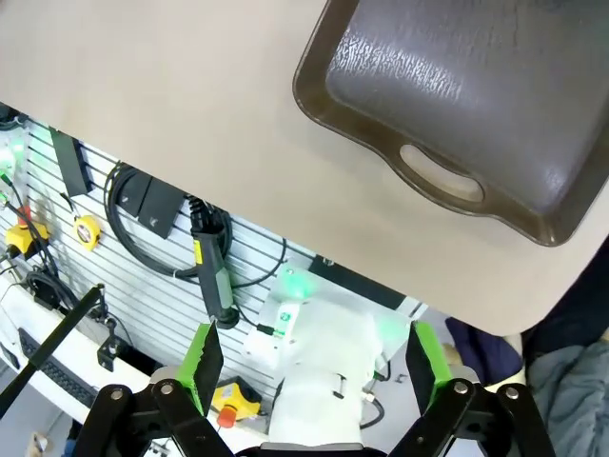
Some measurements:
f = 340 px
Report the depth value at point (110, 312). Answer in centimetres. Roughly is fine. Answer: 68 centimetres.
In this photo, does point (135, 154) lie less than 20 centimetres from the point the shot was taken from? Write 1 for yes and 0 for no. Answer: 0
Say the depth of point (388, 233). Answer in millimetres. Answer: 321 millimetres.
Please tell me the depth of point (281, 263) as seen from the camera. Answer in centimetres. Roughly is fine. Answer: 53 centimetres.
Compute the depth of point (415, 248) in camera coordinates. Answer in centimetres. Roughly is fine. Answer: 32 centimetres.
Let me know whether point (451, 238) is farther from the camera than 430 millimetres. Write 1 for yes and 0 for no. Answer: 0
